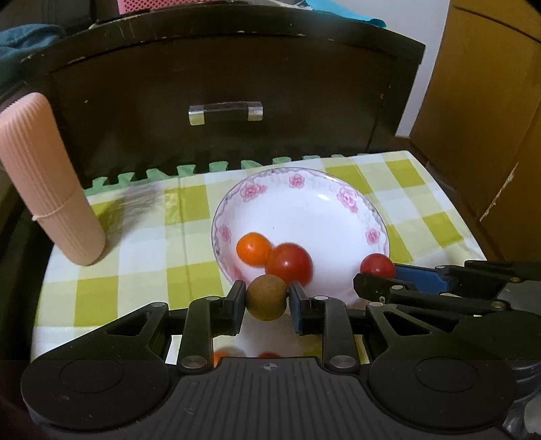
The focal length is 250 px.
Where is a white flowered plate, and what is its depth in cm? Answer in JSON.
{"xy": [305, 206], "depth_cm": 30.3}
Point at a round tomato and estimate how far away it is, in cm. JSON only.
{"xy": [288, 262], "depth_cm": 21.4}
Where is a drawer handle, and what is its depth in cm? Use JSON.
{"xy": [239, 110], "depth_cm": 28.1}
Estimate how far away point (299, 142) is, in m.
0.355
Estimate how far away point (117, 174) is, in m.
0.322
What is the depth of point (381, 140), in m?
0.374
